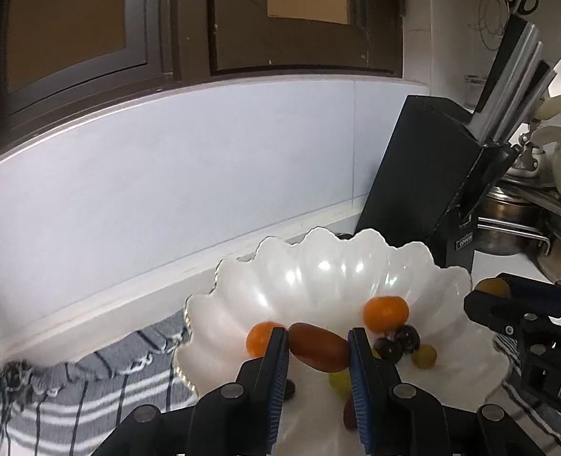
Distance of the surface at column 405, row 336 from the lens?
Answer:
The depth is 242 mm.
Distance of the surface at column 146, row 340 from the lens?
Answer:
The depth is 299 mm.
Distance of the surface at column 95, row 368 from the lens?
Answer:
The depth is 259 mm.
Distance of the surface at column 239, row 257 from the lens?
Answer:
The depth is 369 mm.
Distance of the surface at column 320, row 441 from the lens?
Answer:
The depth is 183 mm.
